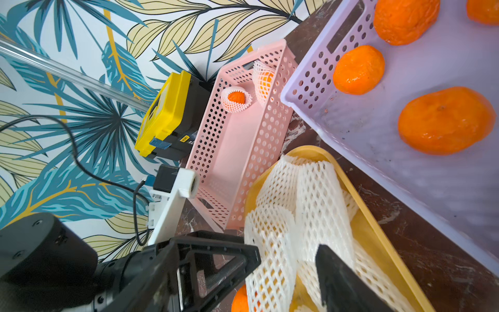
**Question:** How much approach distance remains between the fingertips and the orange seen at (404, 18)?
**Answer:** 0.190 m

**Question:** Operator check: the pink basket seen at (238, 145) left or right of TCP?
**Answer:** left

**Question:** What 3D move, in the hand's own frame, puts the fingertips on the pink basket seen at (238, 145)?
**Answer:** left: 0.022 m; down: 0.106 m; forward: 0.371 m

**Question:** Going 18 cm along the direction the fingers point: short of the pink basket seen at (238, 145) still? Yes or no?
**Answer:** yes

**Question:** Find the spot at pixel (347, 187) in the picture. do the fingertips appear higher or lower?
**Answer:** lower

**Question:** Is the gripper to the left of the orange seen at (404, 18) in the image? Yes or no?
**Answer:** yes

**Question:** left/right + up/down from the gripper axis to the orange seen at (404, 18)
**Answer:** right: 0.186 m; up: 0.129 m

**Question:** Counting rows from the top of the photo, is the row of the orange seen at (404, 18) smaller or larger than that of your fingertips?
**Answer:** smaller

